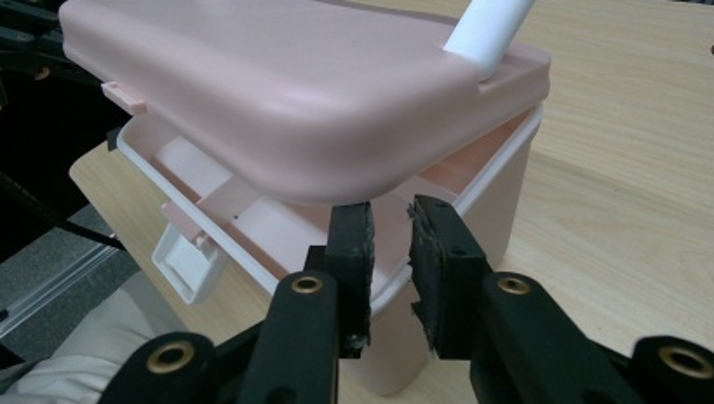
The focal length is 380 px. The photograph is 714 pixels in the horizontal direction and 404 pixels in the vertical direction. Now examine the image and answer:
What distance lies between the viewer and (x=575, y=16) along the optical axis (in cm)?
45.3

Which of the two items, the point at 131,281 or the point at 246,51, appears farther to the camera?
the point at 131,281

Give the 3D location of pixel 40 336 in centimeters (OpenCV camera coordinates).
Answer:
(-89.5, 38.2, 106.3)

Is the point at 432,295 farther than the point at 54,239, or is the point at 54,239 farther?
the point at 54,239

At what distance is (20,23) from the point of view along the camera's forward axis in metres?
0.24

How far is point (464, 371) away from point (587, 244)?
0.13m

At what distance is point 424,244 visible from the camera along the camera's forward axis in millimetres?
91

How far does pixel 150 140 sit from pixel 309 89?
214 millimetres

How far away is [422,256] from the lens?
9.2 cm

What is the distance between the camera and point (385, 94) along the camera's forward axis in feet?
0.28

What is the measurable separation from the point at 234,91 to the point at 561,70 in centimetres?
40.5

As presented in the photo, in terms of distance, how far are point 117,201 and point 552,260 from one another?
420 mm

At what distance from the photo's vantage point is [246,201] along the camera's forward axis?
0.20 m

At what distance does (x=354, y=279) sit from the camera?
76 mm

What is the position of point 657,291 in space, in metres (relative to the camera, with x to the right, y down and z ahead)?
(0.190, 0.057, 0.238)

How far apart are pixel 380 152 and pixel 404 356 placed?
143 mm

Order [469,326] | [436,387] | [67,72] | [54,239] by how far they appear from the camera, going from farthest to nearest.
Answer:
[54,239], [67,72], [436,387], [469,326]

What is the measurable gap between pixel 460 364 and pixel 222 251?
0.16 m

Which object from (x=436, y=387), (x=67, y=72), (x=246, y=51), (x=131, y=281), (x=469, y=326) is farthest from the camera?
(x=131, y=281)

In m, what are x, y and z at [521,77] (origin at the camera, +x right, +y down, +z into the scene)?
(0.062, -0.047, 0.142)

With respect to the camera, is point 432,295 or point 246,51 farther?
point 246,51

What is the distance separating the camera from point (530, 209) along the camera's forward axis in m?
0.29

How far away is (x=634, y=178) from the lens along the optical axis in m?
0.29
